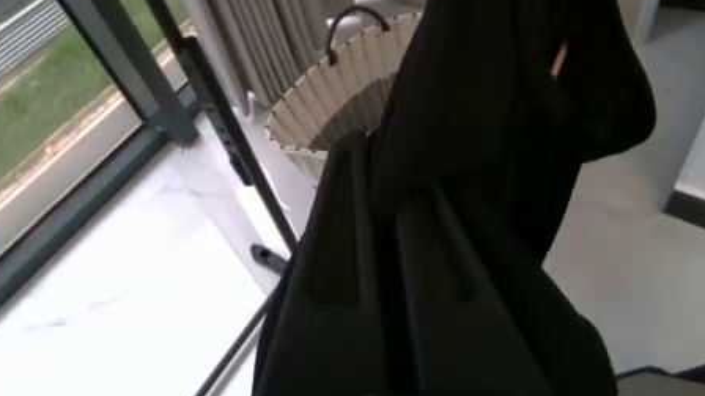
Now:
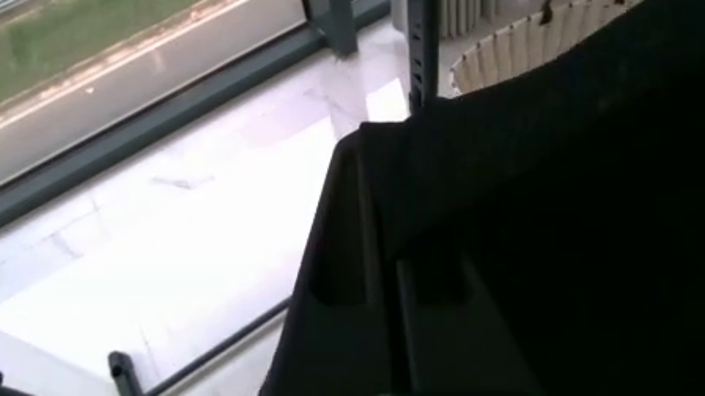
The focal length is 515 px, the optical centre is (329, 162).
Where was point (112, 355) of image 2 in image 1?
out of view
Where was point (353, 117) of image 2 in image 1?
[219, 195]
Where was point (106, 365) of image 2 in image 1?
out of view
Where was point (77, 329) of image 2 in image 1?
out of view
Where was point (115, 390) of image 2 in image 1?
out of view
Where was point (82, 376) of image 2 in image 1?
out of view
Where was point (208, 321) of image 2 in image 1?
out of view
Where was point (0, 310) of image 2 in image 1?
out of view
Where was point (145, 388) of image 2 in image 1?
out of view
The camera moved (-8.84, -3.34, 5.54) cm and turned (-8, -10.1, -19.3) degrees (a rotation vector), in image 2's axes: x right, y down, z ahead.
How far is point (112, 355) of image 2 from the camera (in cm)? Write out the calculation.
Match in image 1: out of view, so can't triangulate
Depth by eye ≈ 113.3 cm
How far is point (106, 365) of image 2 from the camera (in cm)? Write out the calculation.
Match in image 1: out of view, so can't triangulate
Depth by eye ≈ 113.2 cm
